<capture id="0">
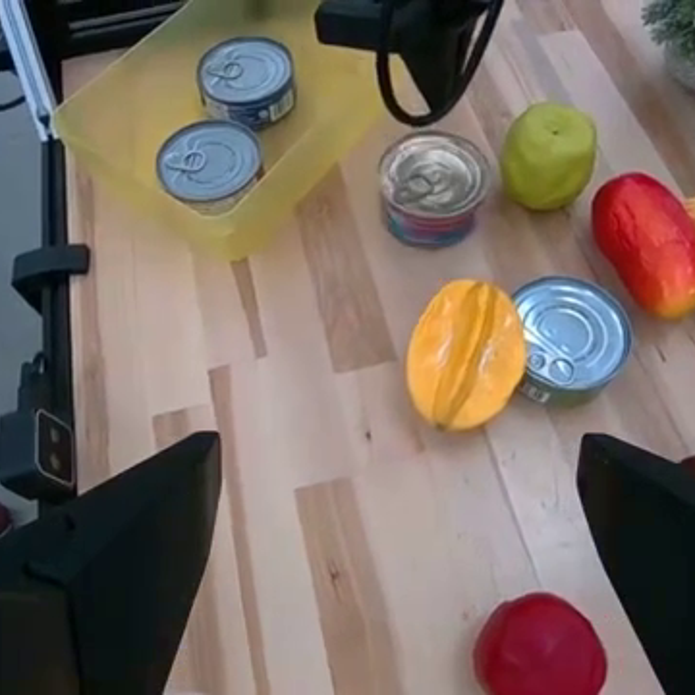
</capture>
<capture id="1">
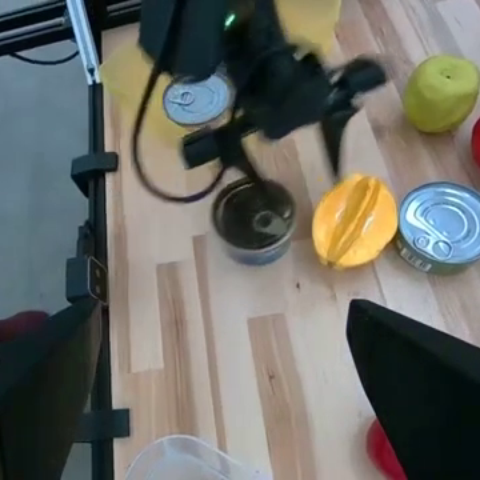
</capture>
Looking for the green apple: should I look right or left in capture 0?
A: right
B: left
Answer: A
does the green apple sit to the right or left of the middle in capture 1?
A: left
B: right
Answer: B
